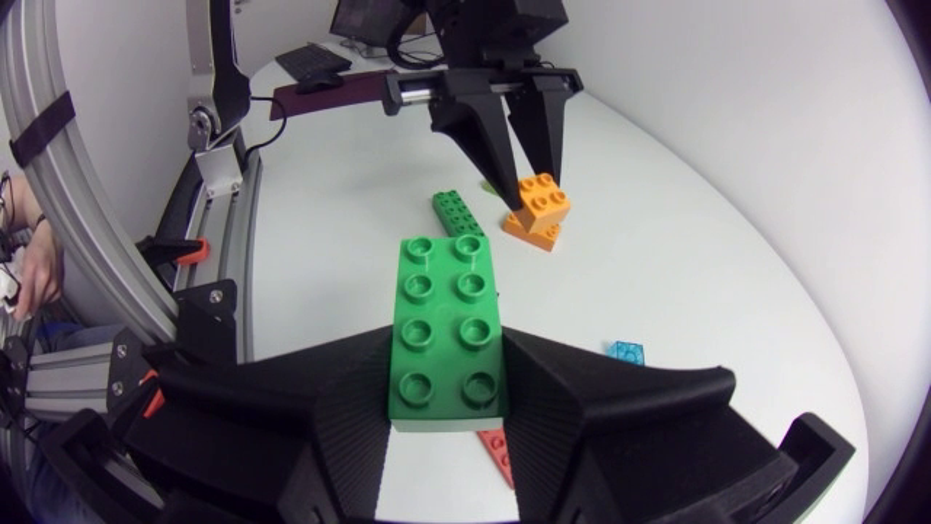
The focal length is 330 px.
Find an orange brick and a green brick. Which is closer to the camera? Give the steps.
Orange brick: pixel (538, 205), depth ≈ 20.3 cm
Green brick: pixel (448, 331), depth ≈ 9.8 cm
Depths: 9.8 < 20.3
Closer: green brick
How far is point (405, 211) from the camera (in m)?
0.407
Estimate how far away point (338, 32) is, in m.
1.111
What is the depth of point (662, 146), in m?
0.678
